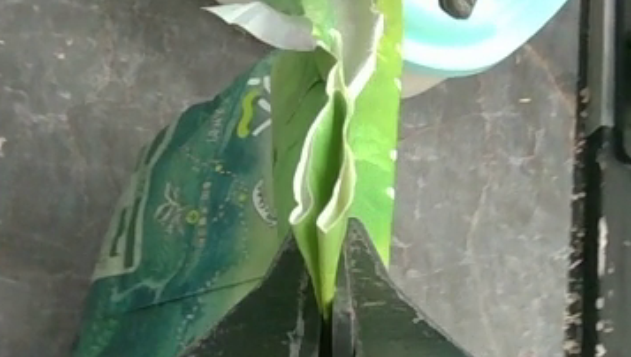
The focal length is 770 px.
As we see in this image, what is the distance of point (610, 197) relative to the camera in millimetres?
534

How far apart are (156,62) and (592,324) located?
32.0 cm

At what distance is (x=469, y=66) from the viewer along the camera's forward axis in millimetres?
415

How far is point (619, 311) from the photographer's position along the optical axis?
0.50m

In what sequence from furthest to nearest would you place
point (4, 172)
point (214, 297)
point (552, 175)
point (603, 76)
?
point (603, 76)
point (552, 175)
point (4, 172)
point (214, 297)

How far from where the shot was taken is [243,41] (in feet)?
1.58

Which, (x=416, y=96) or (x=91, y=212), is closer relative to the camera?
(x=91, y=212)

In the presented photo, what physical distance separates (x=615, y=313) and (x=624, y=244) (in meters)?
0.05

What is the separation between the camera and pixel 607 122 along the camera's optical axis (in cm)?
56.1

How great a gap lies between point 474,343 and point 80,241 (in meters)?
0.23

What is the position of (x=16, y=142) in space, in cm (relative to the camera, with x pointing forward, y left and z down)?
(40.9, 15.8, -2.0)

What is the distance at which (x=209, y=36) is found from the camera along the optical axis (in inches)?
18.76

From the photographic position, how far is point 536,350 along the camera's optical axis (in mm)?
467

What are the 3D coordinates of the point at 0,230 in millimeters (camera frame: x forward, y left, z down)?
(389, 157, 26)

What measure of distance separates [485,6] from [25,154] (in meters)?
0.26

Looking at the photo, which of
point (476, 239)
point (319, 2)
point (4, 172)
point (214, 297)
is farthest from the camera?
point (476, 239)

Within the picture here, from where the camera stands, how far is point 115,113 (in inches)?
17.11

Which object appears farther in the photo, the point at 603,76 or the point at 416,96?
the point at 603,76

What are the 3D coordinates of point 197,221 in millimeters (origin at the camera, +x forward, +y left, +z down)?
(283, 43, 16)

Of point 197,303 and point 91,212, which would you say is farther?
point 91,212

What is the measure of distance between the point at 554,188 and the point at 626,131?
8.3 centimetres

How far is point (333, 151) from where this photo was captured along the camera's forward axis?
13.8 centimetres

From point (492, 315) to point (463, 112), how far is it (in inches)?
5.55
